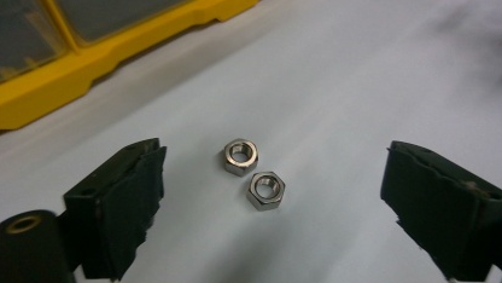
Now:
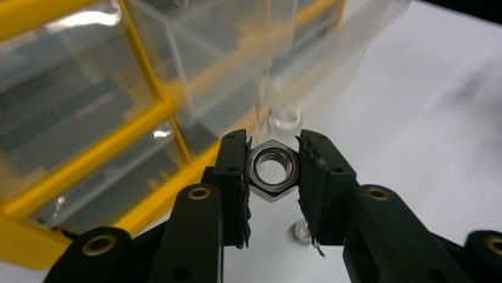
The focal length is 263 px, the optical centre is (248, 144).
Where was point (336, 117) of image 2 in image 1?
[299, 30]
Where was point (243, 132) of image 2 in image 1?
on the gripper
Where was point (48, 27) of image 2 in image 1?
out of view
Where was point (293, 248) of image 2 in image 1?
[223, 177]
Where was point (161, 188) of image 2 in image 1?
[18, 76]
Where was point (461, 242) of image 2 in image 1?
hidden
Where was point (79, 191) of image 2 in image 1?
out of view
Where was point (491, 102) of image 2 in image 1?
[477, 35]
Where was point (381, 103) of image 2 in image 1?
[355, 22]
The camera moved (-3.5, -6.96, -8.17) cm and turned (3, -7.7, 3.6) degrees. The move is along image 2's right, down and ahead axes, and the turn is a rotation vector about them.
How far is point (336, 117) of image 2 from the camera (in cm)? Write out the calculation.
In image 1: (299, 30)
Lens distortion: small
Corrected for the turn = (299, 30) rotated by (-3, 7.7, -3.6) degrees = (328, 38)
Parallax in y = 38 − 117 = -79 px
Pixels from centre = 38 − 144 = -106 px
Depth = (focal length × move down − pixels from centre × move ahead) ÷ parallax = (263 × (-6.96) − (-106) × (-8.17)) ÷ (-79) = (-1830.48 − 866.02) ÷ (-79) = -2696.5 ÷ (-79) = 34.1 cm
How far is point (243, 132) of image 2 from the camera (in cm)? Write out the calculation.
In image 1: it moves with the camera, so can't triangulate
Depth ≈ 10.9 cm
